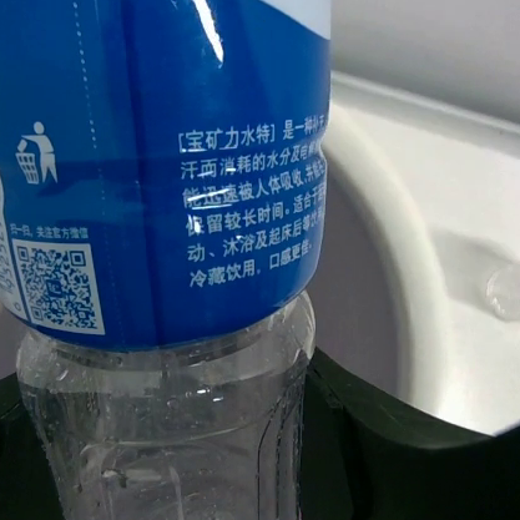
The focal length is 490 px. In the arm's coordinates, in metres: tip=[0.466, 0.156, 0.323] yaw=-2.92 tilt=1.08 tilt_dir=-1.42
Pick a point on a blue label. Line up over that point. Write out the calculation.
Blue label: pixel (144, 167)
Where the gripper would land: (188, 340)
Offset right in the picture ≈ -0.012 m
Offset up in the picture ≈ 0.018 m
Picture right, in the arm's axes = (cos(yaw), sin(yaw)) = (cos(-2.92), sin(-2.92)) = (-0.976, -0.220)
Picture up, in the arm's axes = (-sin(yaw), cos(yaw)) = (0.220, -0.976)
Move = offset right * picture right + offset up * picture up = -0.012 * (-0.976, -0.220) + 0.018 * (0.220, -0.976) = (0.016, -0.015) m
Target = tip + move = (0.466, 0.156) + (0.016, -0.015) = (0.482, 0.141) m
Length of the move = sqrt(0.016^2 + (-0.015)^2) = 0.022 m
Lined up to begin with (within 0.02 m)? 0.022 >= 0.02, so no
